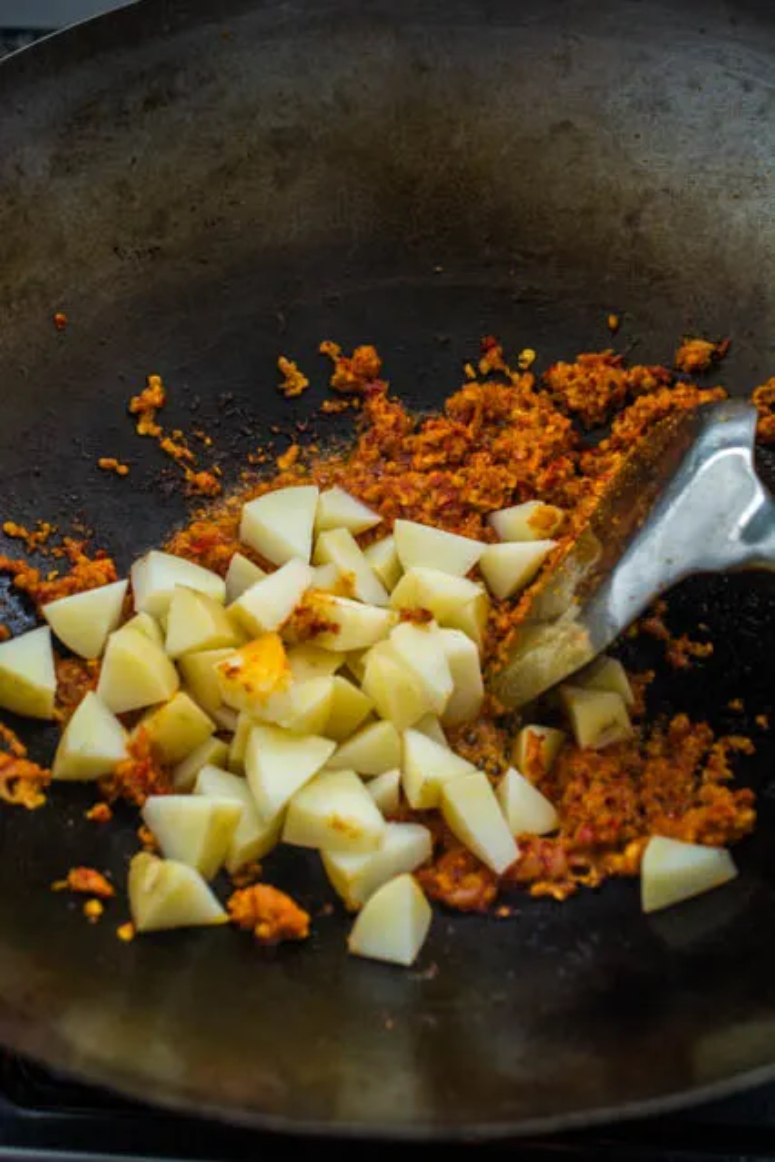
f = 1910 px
<question>How long is the diced potato at (377, 862) please? No need to be exact.</question>
<answer>About 0.03 m</answer>
<question>The diced potato at (377, 862) is how far from the camera? No need to be exact.</question>
<answer>About 0.46 m</answer>
